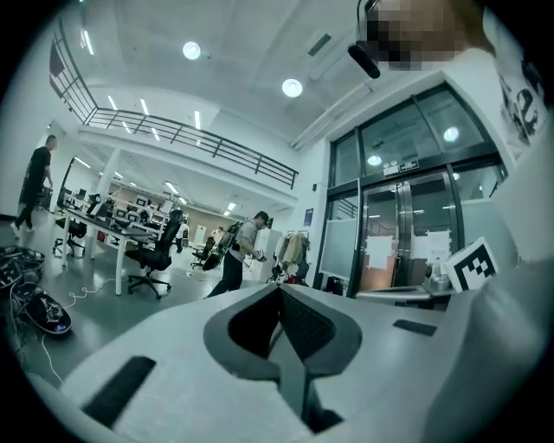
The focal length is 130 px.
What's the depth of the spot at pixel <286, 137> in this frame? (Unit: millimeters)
Its depth is about 4569 millimeters.
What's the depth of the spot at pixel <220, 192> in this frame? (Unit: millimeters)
Its depth is about 4455 millimeters.
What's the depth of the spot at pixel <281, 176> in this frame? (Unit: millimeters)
Its depth is about 4279 millimeters.
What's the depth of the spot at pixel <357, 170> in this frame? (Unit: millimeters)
Its depth is about 2874 millimeters.
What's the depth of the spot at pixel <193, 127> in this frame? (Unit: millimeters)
Its depth is about 3024 millimeters.
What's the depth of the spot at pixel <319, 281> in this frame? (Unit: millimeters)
Its depth is about 3006 millimeters.
